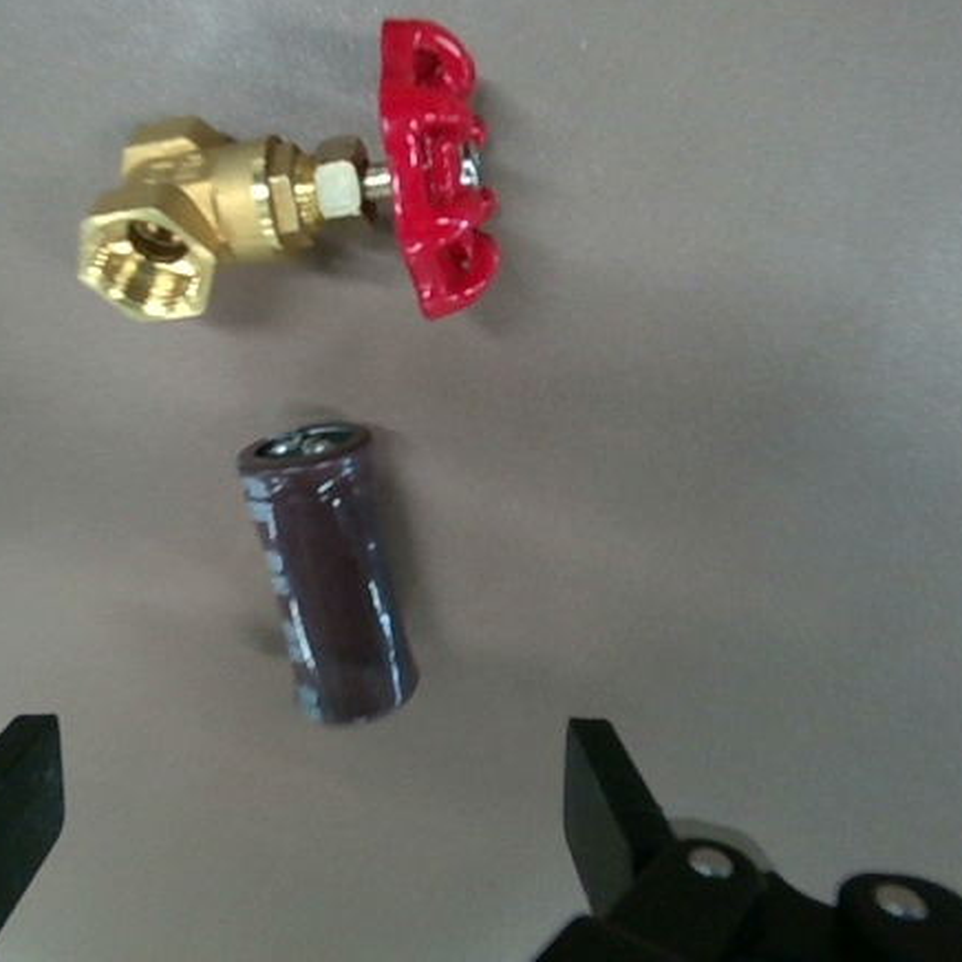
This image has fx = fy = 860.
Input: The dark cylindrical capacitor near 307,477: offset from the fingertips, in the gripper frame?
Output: Left by 0.2 cm, up by 5.4 cm and forward by 1.6 cm.
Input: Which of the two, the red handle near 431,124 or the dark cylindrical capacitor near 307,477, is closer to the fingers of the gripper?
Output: The dark cylindrical capacitor.
